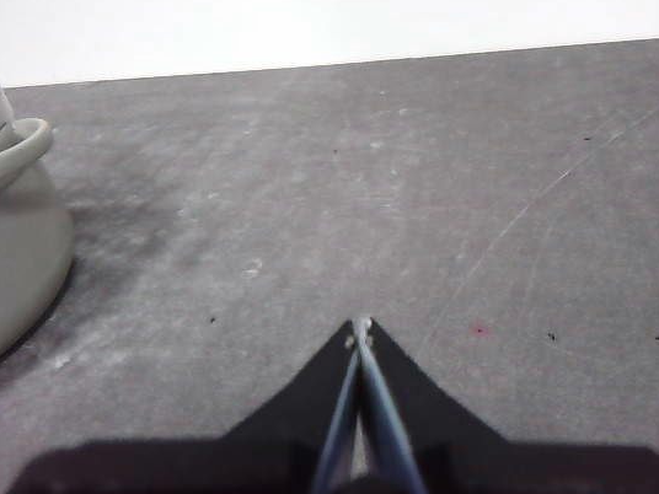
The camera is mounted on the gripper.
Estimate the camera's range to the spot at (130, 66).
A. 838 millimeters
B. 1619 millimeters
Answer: A
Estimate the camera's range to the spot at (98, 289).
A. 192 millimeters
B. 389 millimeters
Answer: B
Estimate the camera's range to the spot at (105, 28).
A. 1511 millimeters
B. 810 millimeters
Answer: B
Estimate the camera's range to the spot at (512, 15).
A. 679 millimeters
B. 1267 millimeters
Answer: A
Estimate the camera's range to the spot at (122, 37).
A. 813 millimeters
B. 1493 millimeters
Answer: A
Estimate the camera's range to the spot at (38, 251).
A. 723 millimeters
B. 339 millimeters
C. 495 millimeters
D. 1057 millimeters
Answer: B
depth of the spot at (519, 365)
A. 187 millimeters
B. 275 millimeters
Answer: B
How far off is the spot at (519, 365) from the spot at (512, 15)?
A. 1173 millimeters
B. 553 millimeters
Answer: B
